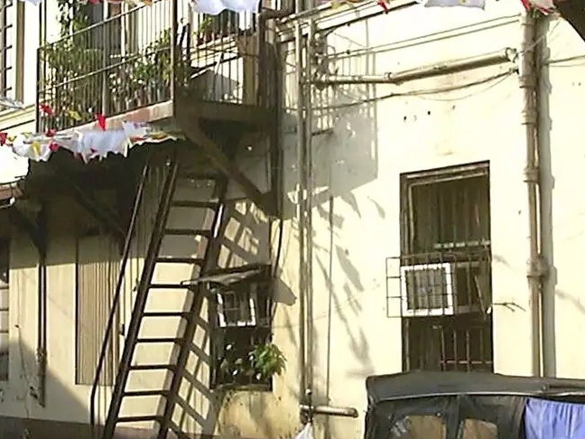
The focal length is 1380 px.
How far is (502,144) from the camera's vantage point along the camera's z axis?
44.1 feet

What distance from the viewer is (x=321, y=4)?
15776mm

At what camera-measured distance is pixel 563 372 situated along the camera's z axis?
12683mm

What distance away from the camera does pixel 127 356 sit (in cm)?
1630

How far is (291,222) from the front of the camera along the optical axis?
16.1 meters

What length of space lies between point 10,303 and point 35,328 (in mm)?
1214

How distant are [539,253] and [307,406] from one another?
148 inches

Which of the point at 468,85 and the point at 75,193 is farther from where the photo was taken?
the point at 75,193

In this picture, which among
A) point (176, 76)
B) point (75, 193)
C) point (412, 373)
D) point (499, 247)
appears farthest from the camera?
point (75, 193)

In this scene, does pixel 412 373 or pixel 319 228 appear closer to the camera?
pixel 412 373

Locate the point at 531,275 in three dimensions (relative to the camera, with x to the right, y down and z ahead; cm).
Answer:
(224, 52, 1292)

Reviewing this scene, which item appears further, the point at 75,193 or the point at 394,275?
the point at 75,193

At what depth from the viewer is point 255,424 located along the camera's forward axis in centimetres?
1629

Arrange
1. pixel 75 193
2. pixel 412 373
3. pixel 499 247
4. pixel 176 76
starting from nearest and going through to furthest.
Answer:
pixel 412 373, pixel 499 247, pixel 176 76, pixel 75 193

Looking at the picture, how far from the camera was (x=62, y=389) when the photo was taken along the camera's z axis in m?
20.0

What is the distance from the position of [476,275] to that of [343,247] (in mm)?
2081

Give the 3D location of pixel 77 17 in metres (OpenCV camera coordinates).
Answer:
(-2.98, -2.80, 19.24)

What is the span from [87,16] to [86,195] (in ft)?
8.52

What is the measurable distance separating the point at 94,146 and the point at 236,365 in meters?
3.25

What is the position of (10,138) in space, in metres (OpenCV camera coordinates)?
(-3.34, -0.96, 16.47)

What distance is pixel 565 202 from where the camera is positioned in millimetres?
12769

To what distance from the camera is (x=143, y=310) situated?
16703 millimetres

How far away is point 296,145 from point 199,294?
229 centimetres
